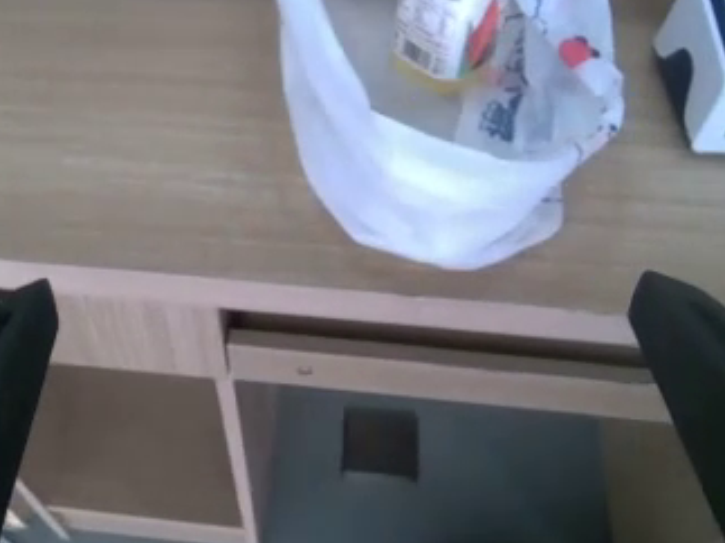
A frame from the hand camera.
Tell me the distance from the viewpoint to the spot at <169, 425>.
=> 98 cm
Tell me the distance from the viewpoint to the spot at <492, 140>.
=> 50 cm
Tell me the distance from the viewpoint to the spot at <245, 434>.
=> 71 cm
